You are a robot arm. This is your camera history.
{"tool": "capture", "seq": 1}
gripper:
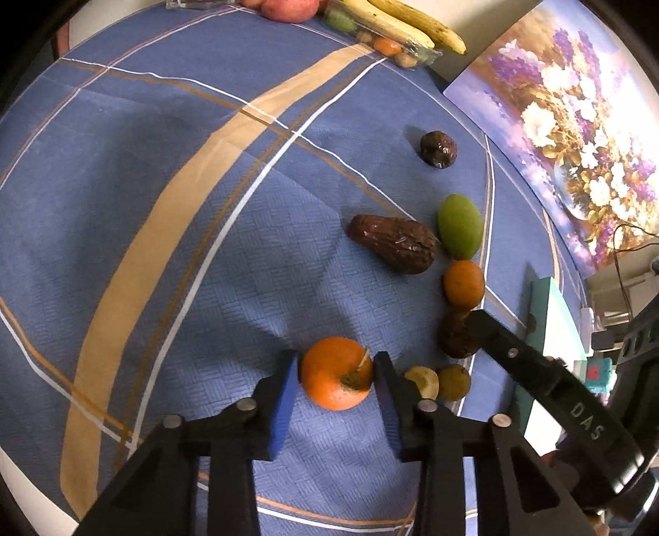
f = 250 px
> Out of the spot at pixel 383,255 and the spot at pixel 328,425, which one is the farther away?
The spot at pixel 383,255
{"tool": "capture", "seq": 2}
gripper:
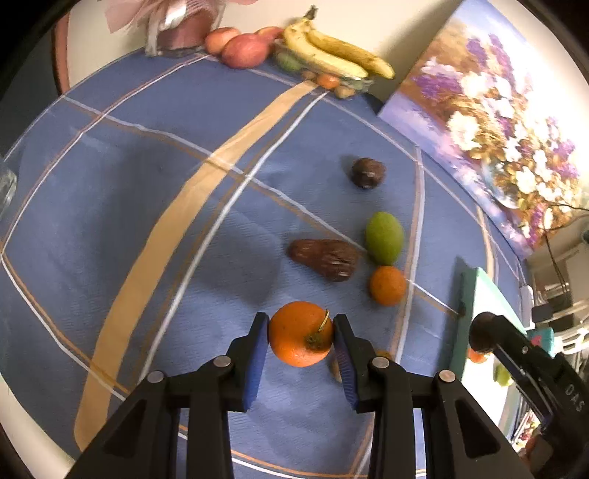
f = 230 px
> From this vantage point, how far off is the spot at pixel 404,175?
11.0 inches
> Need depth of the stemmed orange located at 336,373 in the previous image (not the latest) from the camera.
4.1 inches
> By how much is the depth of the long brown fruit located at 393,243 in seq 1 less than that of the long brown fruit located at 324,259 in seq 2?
1.2 inches
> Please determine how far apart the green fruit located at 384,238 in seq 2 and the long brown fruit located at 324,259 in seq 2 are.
2.5 inches
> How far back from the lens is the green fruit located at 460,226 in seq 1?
6.3 inches
